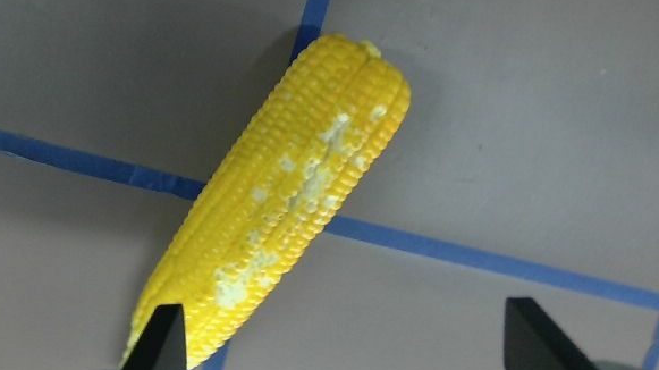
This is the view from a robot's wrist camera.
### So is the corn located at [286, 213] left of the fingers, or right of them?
I'm going with left.

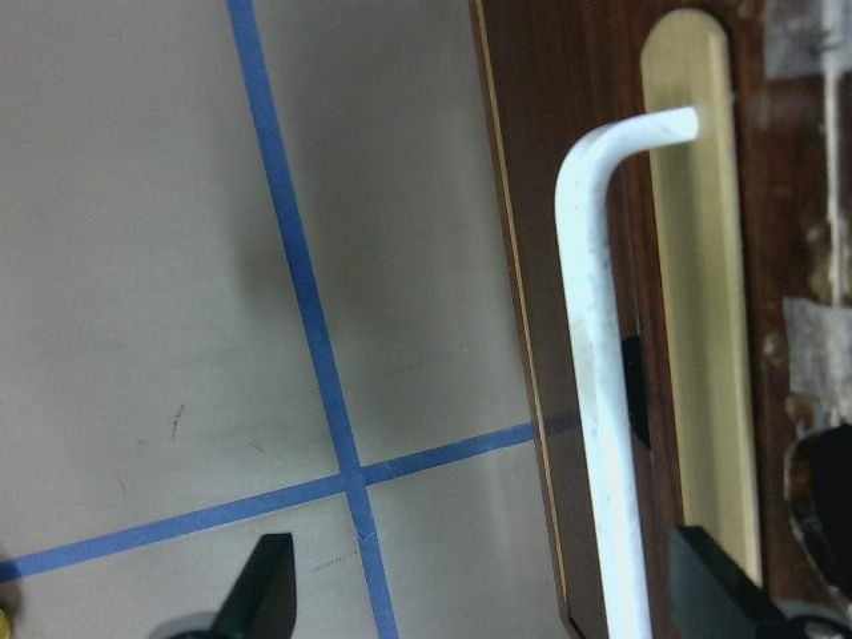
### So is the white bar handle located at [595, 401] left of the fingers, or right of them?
I'm going with right.

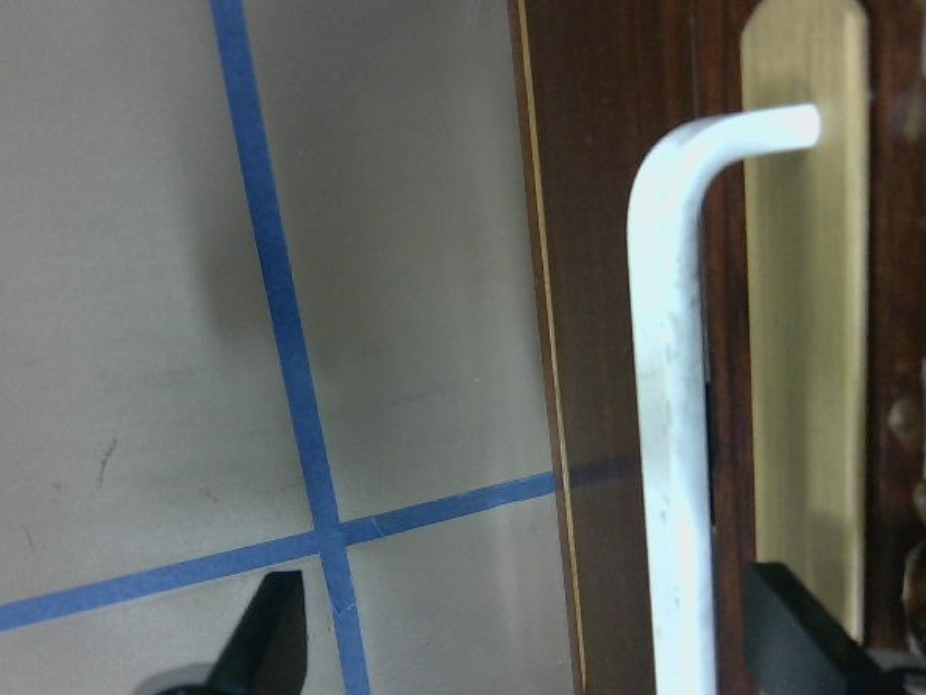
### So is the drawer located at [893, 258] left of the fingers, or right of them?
I'm going with right.

